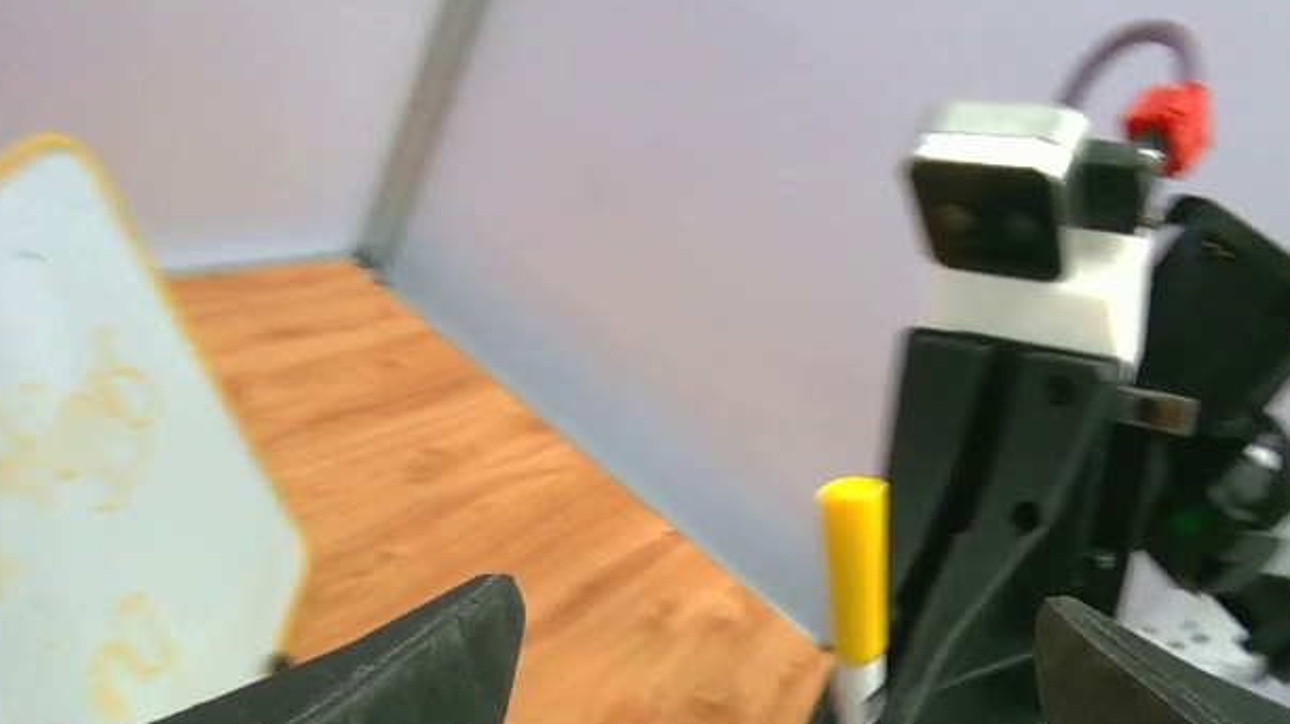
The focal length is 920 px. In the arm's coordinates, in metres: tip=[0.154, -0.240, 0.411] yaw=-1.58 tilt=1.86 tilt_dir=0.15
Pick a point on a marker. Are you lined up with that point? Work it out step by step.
Marker: at (851, 678)
Going straight down, the gripper lands: below the picture
Error right in the picture ≈ 0.034 m
Error up in the picture ≈ 0.028 m
Picture right, in the arm's axes = (cos(yaw), sin(yaw)) = (cos(-1.58), sin(-1.58)) = (-0.009, -1.000)
Picture up, in the arm's axes = (-sin(yaw), cos(yaw)) = (1.000, -0.009)
Move = error right * picture right + error up * picture up = 0.034 * (-0.009, -1.000) + 0.028 * (1.000, -0.009) = (0.028, -0.034) m
Goal = tip + move = (0.154, -0.240) + (0.028, -0.034) = (0.182, -0.274) m
Length of the move = sqrt(0.028^2 + (-0.034)^2) = 0.044 m
Lined up (within 0.02 m)? 0.044 >= 0.02, so no
